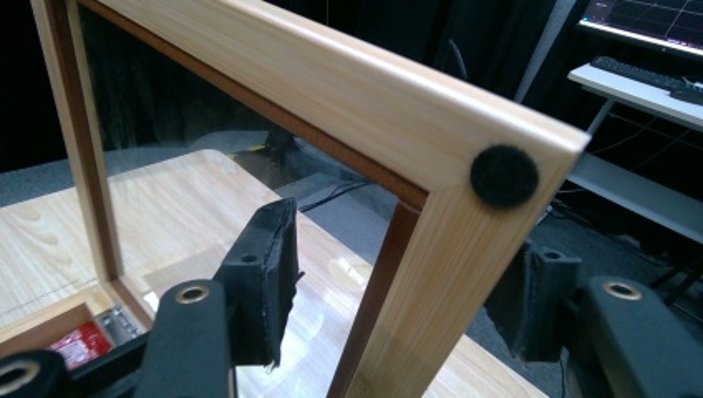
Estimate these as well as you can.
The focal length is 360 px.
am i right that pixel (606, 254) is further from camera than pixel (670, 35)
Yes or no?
Yes.
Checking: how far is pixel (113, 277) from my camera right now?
Around 0.27 meters.
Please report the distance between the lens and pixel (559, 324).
Around 0.07 meters.
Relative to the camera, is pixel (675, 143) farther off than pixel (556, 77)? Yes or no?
No.
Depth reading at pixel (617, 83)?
Around 1.19 meters.
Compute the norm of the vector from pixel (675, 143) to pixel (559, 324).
Around 1.86 meters.
